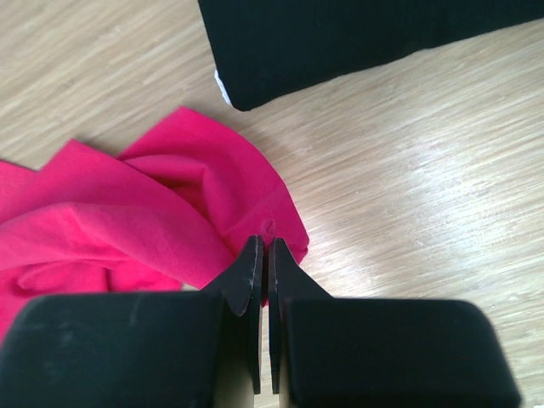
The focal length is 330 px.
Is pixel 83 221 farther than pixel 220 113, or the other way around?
pixel 220 113

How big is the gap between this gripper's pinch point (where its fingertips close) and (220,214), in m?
0.13

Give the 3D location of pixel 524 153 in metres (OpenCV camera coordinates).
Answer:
(0.184, -0.037, 0.241)

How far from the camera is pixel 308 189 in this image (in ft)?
0.92

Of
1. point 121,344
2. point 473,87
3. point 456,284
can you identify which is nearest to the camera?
point 121,344

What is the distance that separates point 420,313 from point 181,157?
0.860 ft

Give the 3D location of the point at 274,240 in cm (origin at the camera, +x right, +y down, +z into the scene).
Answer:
(0.1, 1.5, 13.5)

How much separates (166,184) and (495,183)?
0.26 meters

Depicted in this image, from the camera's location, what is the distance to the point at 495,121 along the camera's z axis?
0.24 metres

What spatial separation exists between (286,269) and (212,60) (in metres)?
0.23

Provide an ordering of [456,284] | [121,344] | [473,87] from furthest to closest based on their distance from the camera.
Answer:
[456,284]
[473,87]
[121,344]

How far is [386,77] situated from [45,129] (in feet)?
1.04

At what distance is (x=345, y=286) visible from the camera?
0.29m

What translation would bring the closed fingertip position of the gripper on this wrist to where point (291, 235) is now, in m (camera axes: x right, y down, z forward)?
(0.017, 0.007, 0.112)

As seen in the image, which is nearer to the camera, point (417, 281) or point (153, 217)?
point (153, 217)

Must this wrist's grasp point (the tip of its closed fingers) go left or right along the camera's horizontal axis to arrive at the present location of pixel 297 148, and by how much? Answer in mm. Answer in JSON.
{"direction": "right", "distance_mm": 22}

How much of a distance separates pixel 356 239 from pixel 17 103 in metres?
0.35

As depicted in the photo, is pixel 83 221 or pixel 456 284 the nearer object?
pixel 83 221

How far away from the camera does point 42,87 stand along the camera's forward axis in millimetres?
312

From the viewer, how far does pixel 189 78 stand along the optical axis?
0.924ft

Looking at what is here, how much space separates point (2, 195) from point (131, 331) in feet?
1.33

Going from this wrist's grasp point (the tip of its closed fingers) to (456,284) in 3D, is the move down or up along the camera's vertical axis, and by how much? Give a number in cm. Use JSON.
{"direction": "down", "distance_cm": 4.8}

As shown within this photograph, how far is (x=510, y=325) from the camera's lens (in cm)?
26.7

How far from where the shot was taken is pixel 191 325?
0.109 feet

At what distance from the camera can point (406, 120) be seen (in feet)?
0.83

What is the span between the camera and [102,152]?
312mm

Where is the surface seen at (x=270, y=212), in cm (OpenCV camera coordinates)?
(-0.2, 0.7, 26.7)
